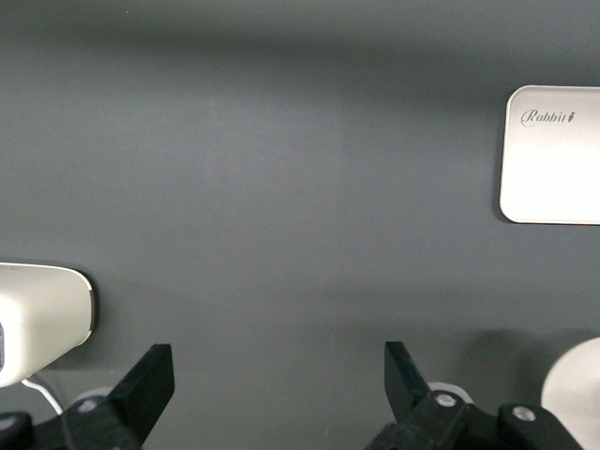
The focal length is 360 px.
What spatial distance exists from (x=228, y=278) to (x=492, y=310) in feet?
1.494

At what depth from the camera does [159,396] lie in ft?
0.457

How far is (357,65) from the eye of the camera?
0.581 meters

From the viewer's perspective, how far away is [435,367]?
62.9cm

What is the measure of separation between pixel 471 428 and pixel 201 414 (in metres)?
0.640

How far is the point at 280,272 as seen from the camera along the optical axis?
61.1cm

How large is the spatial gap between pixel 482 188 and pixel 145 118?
0.565 meters

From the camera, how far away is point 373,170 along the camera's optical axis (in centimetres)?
59.7

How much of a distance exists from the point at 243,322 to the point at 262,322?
0.110 ft

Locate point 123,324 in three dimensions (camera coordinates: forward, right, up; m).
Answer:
(0.617, -0.307, -0.164)

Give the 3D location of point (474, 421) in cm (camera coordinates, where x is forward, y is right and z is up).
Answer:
(10.2, 4.9, -5.5)

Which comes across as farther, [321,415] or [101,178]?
[321,415]

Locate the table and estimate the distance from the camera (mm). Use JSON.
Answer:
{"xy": [278, 376], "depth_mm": 628}

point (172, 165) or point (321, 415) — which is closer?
point (172, 165)

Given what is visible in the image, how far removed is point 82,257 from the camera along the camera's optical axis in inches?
23.85

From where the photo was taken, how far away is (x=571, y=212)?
0.605 meters

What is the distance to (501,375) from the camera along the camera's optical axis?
631mm
